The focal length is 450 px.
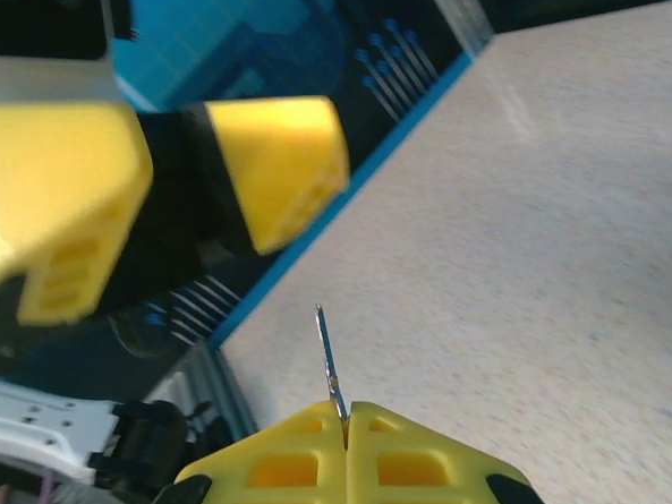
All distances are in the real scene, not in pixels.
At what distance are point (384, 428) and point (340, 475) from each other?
18 millimetres

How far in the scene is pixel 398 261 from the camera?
55.0 centimetres

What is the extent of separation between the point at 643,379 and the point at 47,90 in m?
0.365

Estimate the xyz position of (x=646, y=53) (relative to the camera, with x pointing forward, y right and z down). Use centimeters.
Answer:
(49.5, 34.9, -22.3)

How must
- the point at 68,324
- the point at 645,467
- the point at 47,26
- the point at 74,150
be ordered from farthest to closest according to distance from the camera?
the point at 645,467 > the point at 47,26 > the point at 68,324 > the point at 74,150

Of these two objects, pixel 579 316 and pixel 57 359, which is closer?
pixel 579 316

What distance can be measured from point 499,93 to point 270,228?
1.954 feet

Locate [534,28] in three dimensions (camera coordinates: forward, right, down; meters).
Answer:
(0.702, 0.314, -0.354)

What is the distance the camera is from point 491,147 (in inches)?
22.52

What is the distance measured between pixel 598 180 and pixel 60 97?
0.445m

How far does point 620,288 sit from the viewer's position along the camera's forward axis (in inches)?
13.58

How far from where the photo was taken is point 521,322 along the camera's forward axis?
1.256ft

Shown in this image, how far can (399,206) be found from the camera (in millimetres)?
626

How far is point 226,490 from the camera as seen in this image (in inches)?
2.36

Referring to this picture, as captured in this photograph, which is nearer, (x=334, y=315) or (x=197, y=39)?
(x=334, y=315)

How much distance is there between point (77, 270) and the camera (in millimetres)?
97

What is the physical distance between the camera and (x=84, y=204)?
0.268ft

